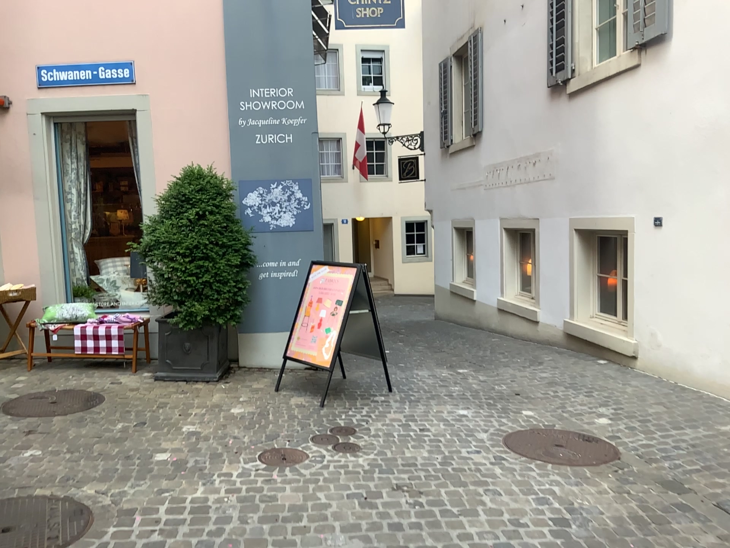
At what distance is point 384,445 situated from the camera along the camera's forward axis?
12.7ft

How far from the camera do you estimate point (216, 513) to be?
286cm

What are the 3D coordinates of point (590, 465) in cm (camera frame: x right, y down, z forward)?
(137, 113, 360)

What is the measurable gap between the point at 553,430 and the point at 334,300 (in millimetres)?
1891

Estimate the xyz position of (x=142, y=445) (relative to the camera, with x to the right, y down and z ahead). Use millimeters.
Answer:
(-1328, 1048, 3738)

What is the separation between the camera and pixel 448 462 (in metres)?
3.59

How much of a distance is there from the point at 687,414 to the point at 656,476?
1.22m

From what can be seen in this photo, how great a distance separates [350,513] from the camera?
2898 mm

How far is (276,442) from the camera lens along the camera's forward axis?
387 cm

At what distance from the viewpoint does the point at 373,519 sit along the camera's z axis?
112 inches

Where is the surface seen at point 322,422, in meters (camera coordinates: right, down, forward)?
(-0.26, 1.04, 4.28)

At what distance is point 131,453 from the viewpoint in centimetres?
360

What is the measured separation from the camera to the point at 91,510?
2873 mm

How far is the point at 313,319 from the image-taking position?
16.4 ft
